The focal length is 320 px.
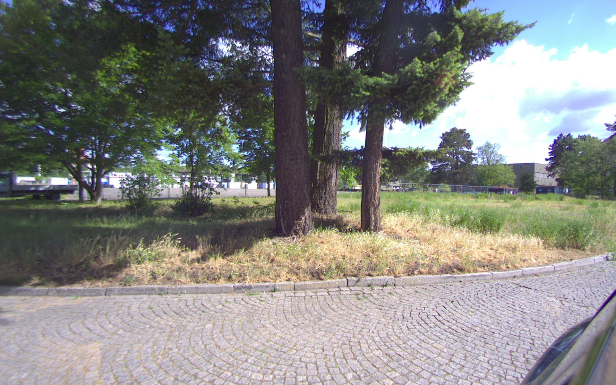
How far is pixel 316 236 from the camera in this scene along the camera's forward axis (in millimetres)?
6518

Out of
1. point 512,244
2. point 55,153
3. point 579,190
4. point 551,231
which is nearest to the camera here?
point 512,244

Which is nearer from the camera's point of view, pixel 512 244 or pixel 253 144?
pixel 512 244

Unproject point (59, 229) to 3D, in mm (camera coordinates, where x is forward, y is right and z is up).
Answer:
(8256, -6323, -1027)

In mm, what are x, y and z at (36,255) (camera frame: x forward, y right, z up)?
(5622, -4719, -1135)

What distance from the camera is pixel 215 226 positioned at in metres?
7.65

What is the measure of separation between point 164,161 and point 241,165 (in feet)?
21.0

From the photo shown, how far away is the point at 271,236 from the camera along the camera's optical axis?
21.6 ft

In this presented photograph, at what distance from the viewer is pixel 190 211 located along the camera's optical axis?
12329 millimetres

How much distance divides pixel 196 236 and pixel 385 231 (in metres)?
4.40

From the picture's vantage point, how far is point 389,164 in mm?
8002

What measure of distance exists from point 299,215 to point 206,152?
20.9 metres

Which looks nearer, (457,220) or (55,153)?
(457,220)

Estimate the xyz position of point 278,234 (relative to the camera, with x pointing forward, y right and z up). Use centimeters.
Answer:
(670, -54, -92)

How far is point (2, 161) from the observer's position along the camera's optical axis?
1509 centimetres

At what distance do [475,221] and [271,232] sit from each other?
7180 millimetres

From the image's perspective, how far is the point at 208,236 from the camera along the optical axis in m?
6.29

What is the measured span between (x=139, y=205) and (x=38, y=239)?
7.17m

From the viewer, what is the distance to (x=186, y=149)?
26236mm

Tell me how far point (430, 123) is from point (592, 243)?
202 inches

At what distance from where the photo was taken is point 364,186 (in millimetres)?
7588

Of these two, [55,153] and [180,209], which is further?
[55,153]

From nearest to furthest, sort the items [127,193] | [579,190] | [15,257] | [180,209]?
1. [15,257]
2. [180,209]
3. [127,193]
4. [579,190]
